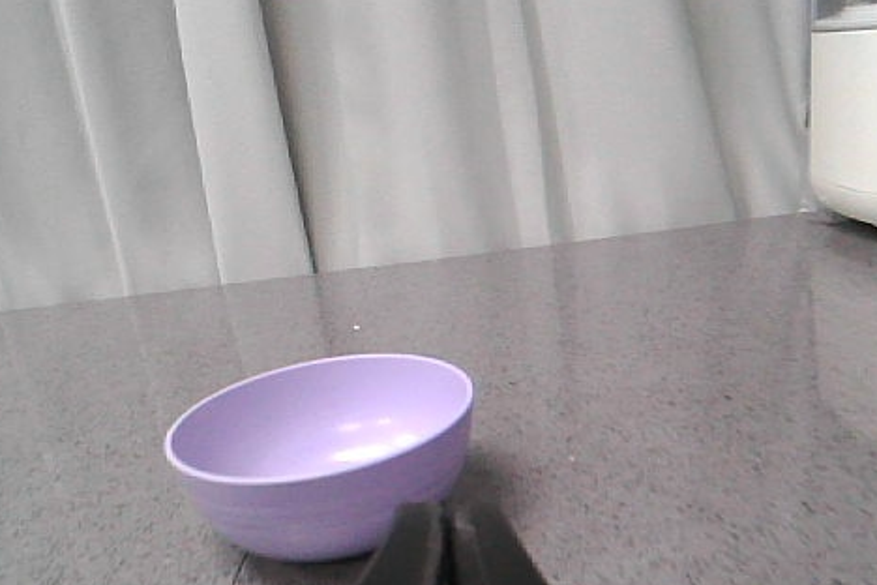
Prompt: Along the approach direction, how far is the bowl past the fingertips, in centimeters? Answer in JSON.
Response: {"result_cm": 30}

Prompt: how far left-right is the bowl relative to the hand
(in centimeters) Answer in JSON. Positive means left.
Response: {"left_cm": 7}

